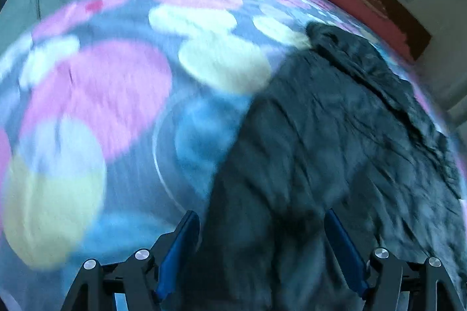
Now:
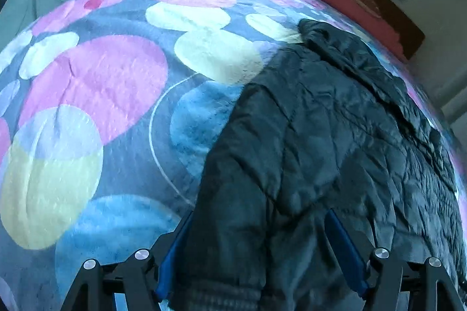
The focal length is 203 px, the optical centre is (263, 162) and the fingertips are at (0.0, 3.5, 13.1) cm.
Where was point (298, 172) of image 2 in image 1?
[306, 188]
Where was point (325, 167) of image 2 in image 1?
[334, 182]
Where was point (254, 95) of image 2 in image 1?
[263, 108]
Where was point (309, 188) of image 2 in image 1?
[318, 205]
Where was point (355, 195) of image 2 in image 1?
[363, 210]
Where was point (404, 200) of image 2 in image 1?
[411, 212]
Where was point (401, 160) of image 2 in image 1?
[408, 170]
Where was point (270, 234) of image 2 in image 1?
[278, 254]
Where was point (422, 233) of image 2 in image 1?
[428, 246]
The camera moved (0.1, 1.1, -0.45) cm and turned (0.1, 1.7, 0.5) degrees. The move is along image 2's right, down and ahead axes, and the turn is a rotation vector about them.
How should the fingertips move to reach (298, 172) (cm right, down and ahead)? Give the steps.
Match in image 1: (306, 188)
Lens distortion: small
Corrected for the turn = (306, 188) rotated by (-0.1, -1.7, -0.5) degrees = (300, 188)
Parallax in y = 188 - 172 = 16 px
Pixels from centre = 188 - 162 = 26 px
Depth = (focal length * move down - pixels from centre * move ahead) / parallax = (203 * 1.1 - 26 * (-0.45)) / 16 = (223.3 - (-11.7)) / 16 = 235 / 16 = 14.7 cm
Right of the camera = (x - centre x) * depth / focal length = (298 - 263) * 14.7 / 203 = 2.5 cm
Down from the camera = (y - centre y) * depth / focal length = (172 - 162) * 14.7 / 203 = 0.7 cm
From the fingertips = (right, down, depth) - fingertips = (2.5, 0.7, 14.7) - (0.0, 3.5, 13.1) = (2.5, -2.8, 1.6) cm
If I closed now, would that point be between the fingertips? no
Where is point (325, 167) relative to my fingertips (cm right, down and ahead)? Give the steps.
Match in image 1: (334, 182)
Lens distortion: small
Corrected for the turn = (334, 182) rotated by (-0.1, -1.7, -0.5) degrees = (327, 182)
Parallax in y = 182 - 167 = 15 px
Pixels from centre = 182 - 162 = 20 px
Depth = (focal length * move down - pixels from centre * move ahead) / parallax = (203 * 1.1 - 20 * (-0.45)) / 15 = (223.3 - (-9)) / 15 = 232.3 / 15 = 15.5 cm
Right of the camera ≈ 4.9 cm
Down from the camera ≈ 0.4 cm
From the fingertips = (right, down, depth) - fingertips = (4.9, 0.4, 15.5) - (0.0, 3.5, 13.1) = (4.9, -3.1, 2.4) cm
If I closed now, would that point be between the fingertips? no
